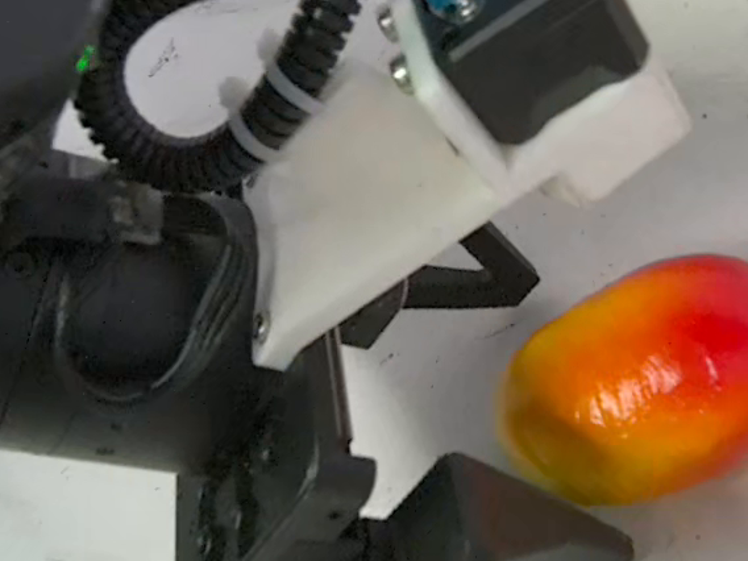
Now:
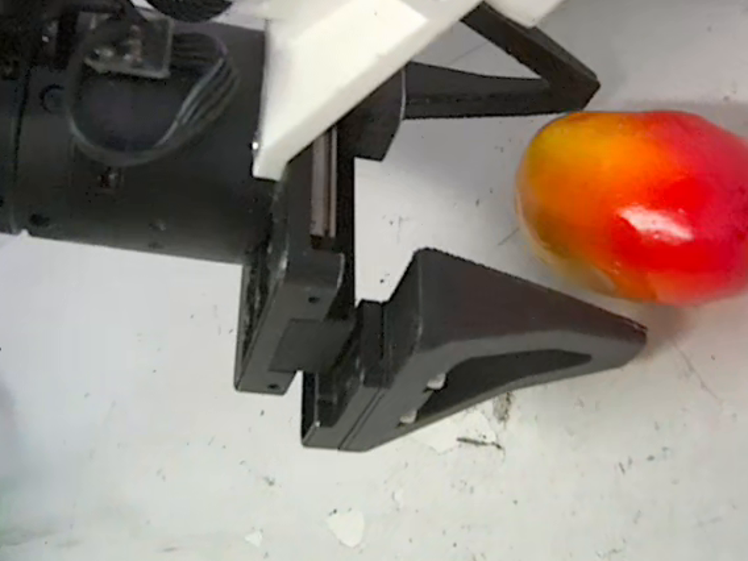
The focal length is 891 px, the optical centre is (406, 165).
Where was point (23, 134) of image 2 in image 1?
moved
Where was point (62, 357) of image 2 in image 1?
out of view
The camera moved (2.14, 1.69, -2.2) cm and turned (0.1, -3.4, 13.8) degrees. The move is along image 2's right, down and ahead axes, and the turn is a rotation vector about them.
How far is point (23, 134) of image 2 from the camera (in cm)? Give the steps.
Same point in image 1: it moved, so can't triangulate
Depth ≈ 19.3 cm
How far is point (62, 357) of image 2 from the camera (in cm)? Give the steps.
Same point in image 1: out of view, so can't triangulate
Depth ≈ 48.3 cm
